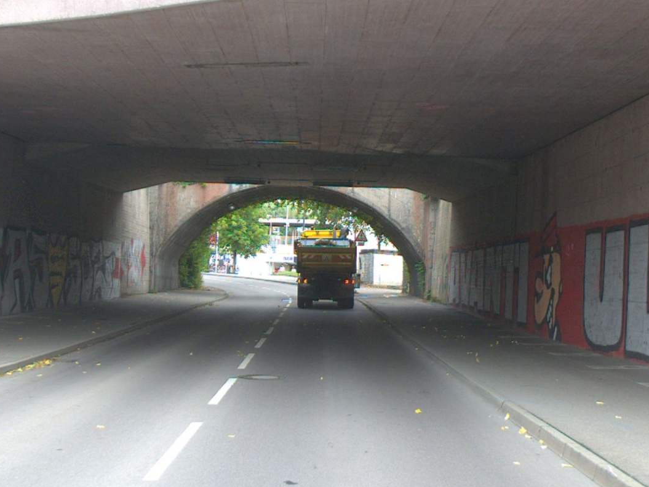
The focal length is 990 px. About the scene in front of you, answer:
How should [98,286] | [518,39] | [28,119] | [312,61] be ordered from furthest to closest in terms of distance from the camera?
[98,286] → [28,119] → [312,61] → [518,39]

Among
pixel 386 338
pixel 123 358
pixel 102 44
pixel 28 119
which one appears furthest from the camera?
pixel 386 338

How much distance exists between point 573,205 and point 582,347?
3.20m

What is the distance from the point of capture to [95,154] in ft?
96.4

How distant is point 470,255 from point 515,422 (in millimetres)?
26630

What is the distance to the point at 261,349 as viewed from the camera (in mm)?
20795

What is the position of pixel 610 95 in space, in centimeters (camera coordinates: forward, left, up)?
(1774, -511, 252)

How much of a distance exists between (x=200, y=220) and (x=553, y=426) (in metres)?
45.3

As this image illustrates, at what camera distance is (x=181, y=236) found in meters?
53.6

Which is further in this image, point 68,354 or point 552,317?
point 552,317

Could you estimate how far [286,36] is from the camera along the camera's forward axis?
13594mm

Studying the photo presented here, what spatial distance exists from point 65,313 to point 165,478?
74.6ft

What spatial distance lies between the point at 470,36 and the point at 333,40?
6.28ft

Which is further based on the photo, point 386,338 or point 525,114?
point 386,338

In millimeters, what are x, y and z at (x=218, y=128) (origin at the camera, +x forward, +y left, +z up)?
(23504, 2482, 2578)

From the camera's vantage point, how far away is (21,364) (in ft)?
52.8

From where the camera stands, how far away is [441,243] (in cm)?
4823

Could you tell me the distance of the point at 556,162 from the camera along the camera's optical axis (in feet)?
80.0

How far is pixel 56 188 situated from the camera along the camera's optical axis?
3117 cm

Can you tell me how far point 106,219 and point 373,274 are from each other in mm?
41884

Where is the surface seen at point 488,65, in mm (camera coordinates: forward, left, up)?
(15290, -2509, 2595)

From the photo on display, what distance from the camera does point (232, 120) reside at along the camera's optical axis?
72.7ft

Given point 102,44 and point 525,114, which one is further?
point 525,114
